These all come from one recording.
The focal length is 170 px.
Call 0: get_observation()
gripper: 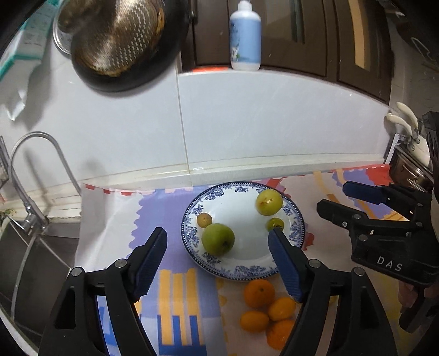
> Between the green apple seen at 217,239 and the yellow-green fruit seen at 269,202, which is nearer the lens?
The closer one is the green apple.
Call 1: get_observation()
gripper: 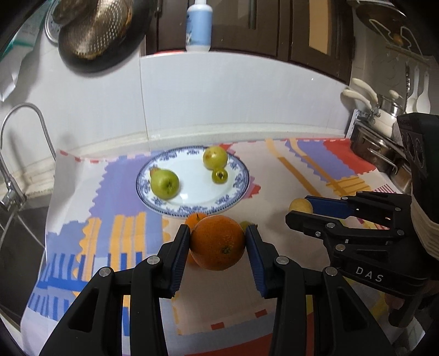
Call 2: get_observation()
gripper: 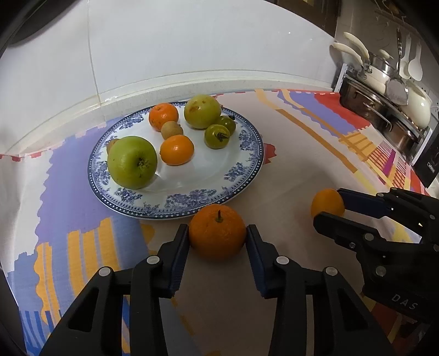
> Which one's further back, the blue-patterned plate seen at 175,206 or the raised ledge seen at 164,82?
The raised ledge is the farther one.
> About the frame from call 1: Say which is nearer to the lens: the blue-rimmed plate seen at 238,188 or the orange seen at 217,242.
the orange
